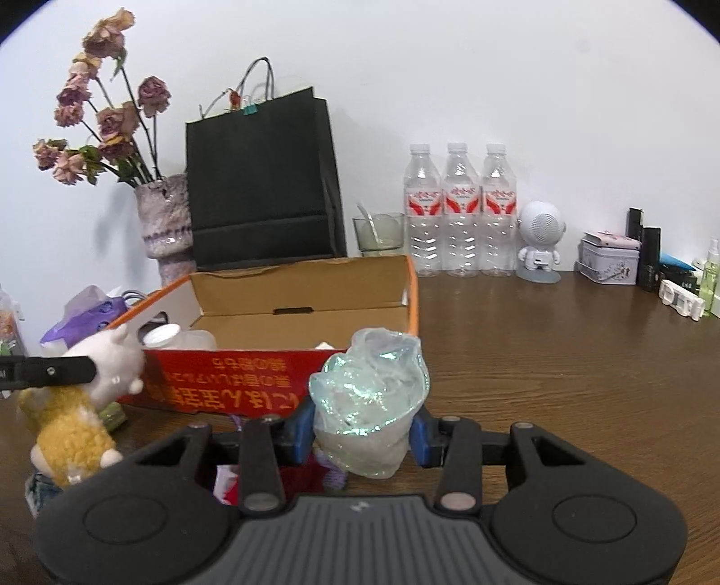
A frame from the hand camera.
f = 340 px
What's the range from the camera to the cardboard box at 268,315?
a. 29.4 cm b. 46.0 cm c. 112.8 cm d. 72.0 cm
b.
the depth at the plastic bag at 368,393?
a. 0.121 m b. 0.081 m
a.
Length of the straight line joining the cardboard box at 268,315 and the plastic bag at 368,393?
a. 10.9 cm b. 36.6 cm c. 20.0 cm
b.
